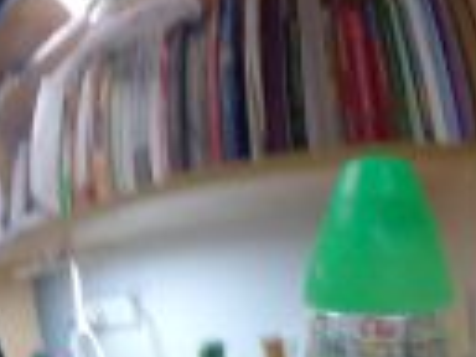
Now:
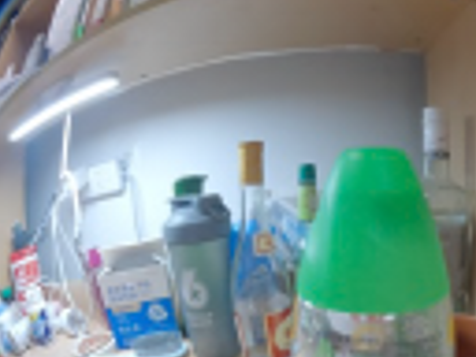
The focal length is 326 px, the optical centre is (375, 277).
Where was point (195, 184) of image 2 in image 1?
[219, 354]
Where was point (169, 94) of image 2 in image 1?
[171, 232]
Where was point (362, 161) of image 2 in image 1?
moved
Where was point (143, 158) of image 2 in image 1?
[156, 296]
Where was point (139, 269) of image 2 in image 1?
out of view
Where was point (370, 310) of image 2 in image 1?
moved
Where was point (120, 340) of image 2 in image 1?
out of view
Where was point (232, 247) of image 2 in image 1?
out of view
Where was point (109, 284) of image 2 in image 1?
out of view
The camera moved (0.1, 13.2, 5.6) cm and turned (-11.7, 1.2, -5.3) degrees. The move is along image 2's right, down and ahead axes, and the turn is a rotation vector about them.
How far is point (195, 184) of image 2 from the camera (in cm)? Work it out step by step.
In image 1: (219, 354)
Lens distortion: too large to triangulate
Estimated depth: about 40.5 cm
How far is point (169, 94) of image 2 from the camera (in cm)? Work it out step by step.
In image 1: (171, 232)
Lens distortion: too large to triangulate
Estimated depth: about 50.8 cm
